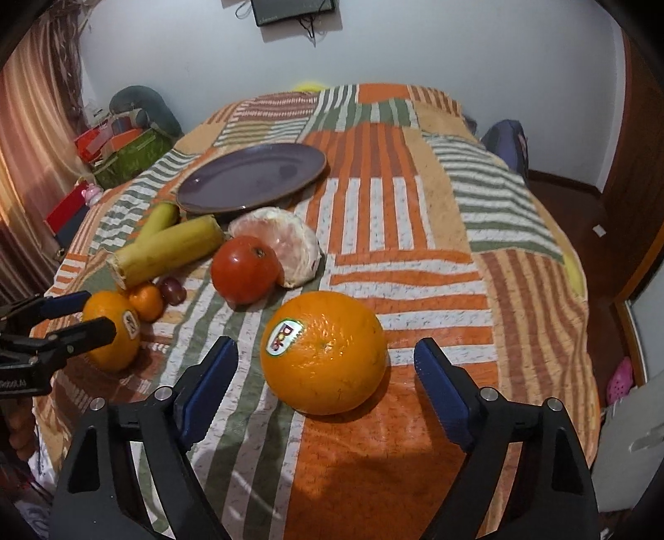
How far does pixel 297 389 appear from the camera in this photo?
10.8 centimetres

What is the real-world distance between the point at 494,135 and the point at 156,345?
1.497 metres

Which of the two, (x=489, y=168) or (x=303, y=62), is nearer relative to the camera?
(x=489, y=168)

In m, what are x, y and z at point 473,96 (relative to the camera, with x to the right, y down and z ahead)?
(0.787, -0.942, 0.937)

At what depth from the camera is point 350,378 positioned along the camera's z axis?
0.107 metres

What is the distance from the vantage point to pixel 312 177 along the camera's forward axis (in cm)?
25.6

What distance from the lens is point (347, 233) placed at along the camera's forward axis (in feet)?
0.725

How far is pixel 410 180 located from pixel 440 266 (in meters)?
0.122

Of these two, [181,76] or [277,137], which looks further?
[181,76]

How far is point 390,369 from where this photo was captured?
0.141 meters

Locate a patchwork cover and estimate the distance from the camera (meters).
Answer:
[414,216], 0.220 meters

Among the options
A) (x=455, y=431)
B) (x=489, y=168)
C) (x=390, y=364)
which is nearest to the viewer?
(x=455, y=431)

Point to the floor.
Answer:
(560, 195)

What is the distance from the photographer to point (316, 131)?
40.0 cm

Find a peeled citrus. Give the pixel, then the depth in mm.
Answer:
(281, 242), 206 mm

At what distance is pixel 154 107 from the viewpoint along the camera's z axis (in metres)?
1.064

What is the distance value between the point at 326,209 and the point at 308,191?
4.5 centimetres

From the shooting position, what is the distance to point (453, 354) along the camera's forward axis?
5.31 inches

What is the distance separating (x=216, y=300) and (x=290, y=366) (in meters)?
0.105

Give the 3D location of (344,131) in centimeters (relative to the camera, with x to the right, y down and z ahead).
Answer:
(3.4, -24.7, 39.1)
